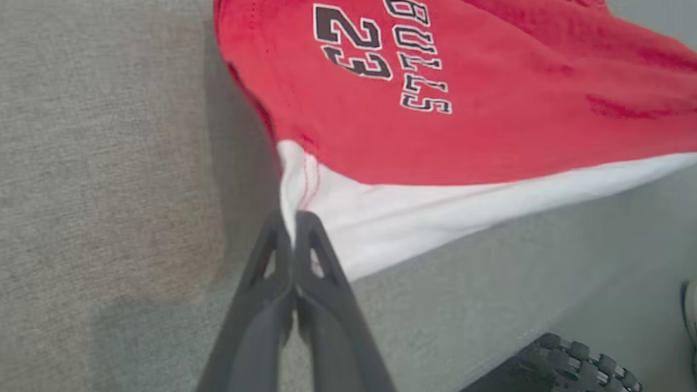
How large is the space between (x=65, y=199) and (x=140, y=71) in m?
0.070

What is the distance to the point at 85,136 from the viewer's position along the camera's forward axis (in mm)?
167

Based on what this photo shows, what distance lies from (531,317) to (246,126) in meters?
0.232

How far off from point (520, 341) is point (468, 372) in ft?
0.164

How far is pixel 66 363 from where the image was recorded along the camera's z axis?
14.8 centimetres

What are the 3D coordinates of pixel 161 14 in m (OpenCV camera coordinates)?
(-0.095, -0.093, 0.198)

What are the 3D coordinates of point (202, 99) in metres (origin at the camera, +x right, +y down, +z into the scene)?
(-0.073, -0.048, 0.198)

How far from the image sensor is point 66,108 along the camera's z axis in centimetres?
16.6

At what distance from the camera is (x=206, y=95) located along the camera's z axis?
199mm

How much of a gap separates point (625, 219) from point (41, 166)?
43.8cm

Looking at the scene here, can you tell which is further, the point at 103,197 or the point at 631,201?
the point at 631,201

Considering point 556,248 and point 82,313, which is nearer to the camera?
point 82,313

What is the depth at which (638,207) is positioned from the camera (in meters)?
0.399

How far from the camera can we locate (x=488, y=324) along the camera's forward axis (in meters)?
0.273

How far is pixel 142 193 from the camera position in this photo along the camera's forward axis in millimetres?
174

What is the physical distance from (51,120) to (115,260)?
0.067 m

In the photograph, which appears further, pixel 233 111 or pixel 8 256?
pixel 233 111

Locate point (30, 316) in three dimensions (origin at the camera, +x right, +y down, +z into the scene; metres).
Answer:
(-0.124, 0.047, 0.145)

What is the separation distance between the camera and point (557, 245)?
32.6 cm

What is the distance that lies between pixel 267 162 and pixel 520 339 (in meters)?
0.210

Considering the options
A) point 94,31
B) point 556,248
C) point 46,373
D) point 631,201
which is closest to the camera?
point 46,373

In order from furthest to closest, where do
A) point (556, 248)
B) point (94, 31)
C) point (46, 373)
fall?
point (556, 248) → point (94, 31) → point (46, 373)

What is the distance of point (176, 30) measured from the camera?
0.199 metres
